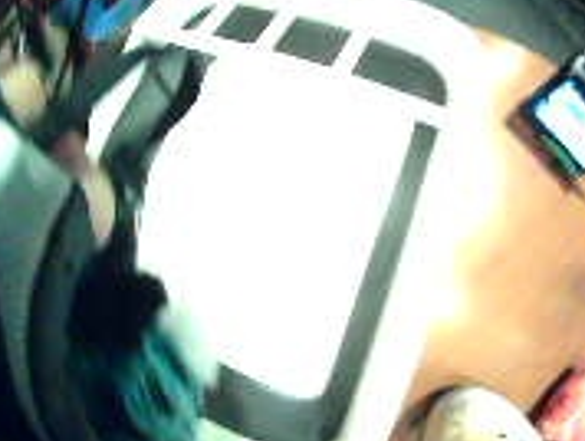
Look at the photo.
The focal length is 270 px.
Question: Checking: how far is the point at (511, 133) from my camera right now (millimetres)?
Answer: roughly 216 millimetres

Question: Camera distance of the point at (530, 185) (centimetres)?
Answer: roughly 20.9 centimetres

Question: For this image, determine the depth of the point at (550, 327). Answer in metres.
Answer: roughly 0.192 metres

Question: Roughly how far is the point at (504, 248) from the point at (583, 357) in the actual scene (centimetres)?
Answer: roughly 22.3 centimetres

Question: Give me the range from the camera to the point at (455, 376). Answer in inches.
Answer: roughly 8.3 inches

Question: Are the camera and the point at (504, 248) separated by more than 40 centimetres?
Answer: no

